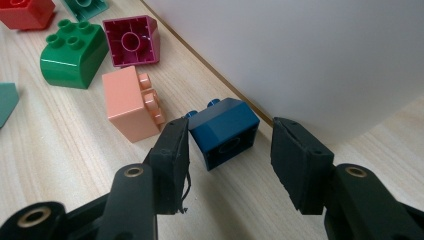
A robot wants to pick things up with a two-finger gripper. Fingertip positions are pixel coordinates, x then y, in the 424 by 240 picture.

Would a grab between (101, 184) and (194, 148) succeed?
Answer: No

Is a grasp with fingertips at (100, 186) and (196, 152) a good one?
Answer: No

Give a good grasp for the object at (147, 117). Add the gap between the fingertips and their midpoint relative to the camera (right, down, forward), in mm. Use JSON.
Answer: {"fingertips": [[104, 123], [177, 100]], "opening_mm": 48, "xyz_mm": [-44, -5, 137]}

